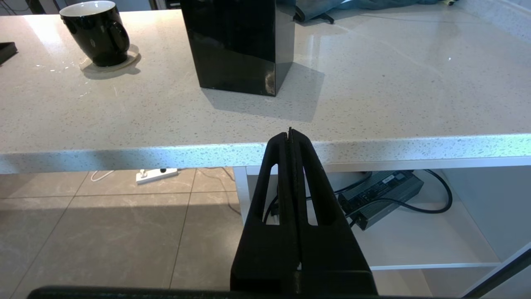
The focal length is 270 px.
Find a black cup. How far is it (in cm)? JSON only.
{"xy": [91, 18], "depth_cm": 43.0}
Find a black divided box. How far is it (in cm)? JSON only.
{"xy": [240, 30], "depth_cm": 33.3}
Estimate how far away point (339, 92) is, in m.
0.39
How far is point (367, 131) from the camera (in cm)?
32.1
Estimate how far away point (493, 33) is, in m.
0.54
